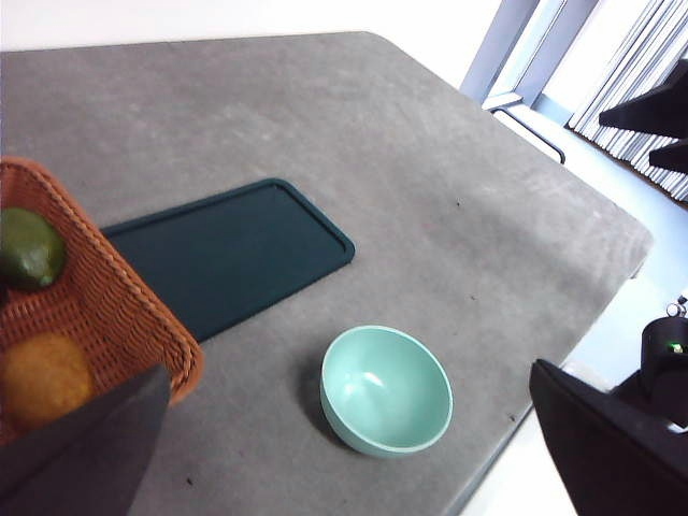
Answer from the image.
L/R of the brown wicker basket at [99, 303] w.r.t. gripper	left
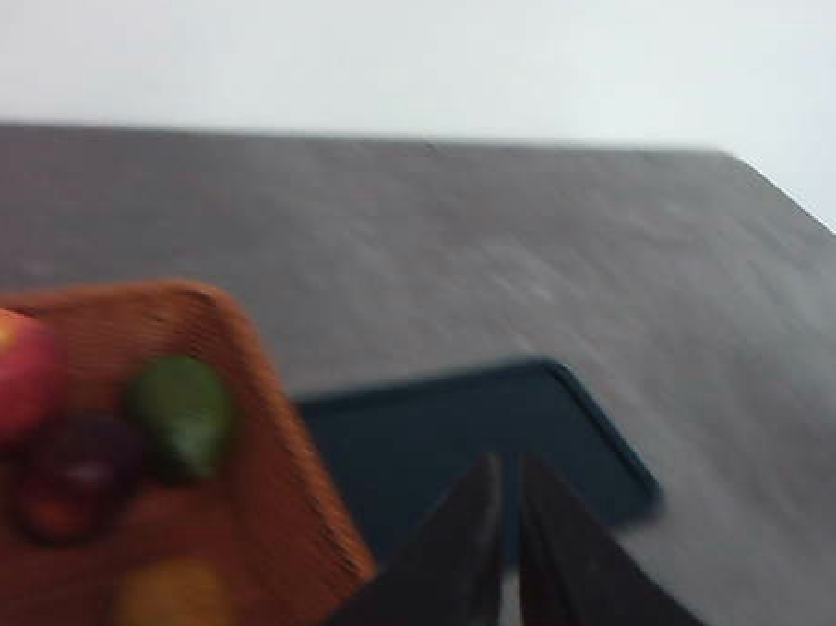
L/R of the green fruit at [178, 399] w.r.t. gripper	left
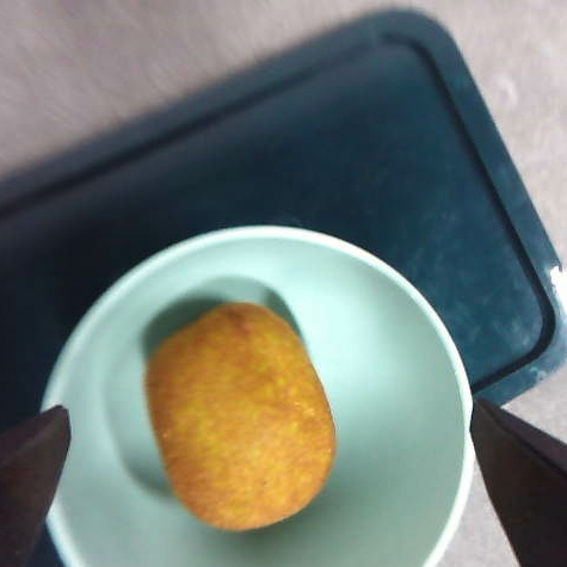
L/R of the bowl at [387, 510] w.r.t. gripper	right
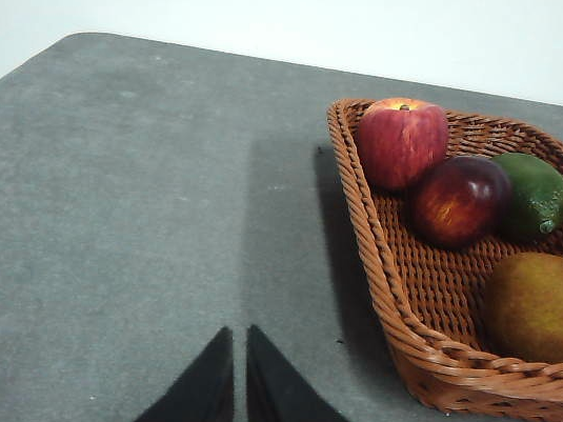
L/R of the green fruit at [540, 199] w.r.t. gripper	right
